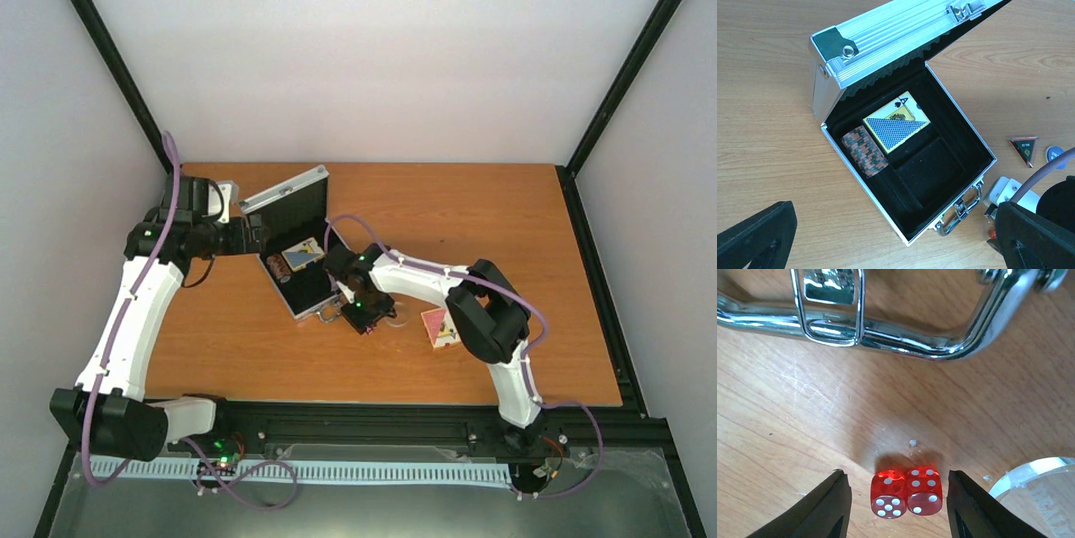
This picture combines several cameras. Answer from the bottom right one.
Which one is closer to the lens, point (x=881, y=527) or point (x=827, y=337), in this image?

point (x=827, y=337)

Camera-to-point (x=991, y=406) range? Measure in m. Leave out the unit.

0.093

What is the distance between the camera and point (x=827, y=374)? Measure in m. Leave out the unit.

0.090

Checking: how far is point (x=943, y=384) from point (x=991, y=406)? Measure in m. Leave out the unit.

0.023

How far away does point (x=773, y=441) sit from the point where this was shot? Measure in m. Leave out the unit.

0.105

